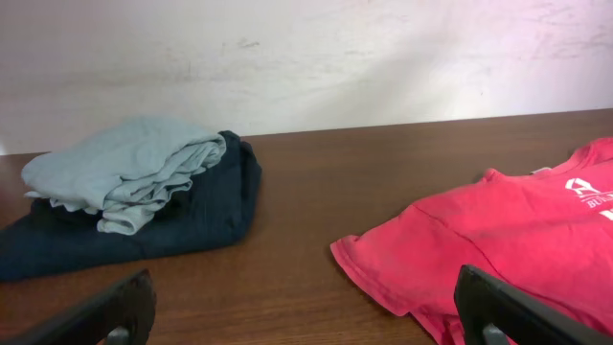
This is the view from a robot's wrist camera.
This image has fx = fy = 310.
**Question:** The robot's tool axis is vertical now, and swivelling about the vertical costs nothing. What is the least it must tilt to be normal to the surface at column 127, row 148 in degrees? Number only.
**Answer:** 5

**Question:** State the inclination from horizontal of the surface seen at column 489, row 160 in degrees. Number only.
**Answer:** 0

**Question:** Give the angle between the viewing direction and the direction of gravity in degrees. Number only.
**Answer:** 59

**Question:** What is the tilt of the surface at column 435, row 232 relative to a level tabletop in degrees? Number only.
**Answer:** 8

